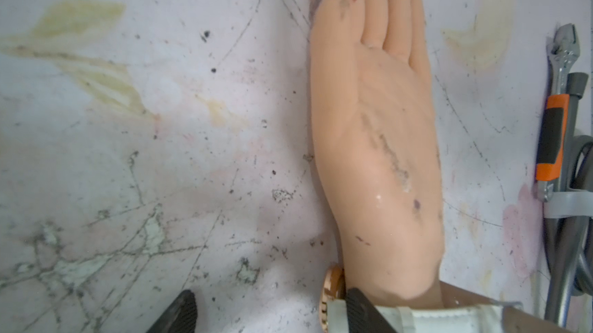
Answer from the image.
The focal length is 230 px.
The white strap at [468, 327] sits 8.6 cm from the camera.
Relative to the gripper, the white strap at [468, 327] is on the right.
